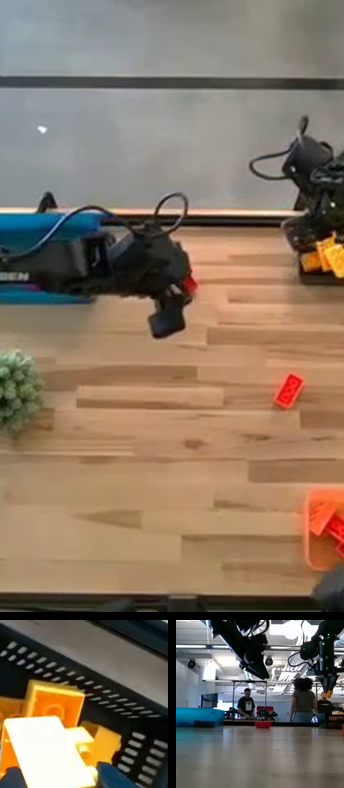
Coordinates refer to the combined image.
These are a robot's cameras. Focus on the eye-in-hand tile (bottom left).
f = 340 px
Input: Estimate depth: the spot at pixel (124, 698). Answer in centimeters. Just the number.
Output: 23.1
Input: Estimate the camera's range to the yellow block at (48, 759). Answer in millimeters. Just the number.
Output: 99
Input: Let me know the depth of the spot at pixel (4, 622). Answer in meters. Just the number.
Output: 0.242
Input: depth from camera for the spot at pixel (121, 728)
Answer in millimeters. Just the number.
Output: 284
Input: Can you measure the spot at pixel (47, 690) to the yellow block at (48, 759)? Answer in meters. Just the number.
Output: 0.109
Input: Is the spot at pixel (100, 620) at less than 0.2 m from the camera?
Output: no
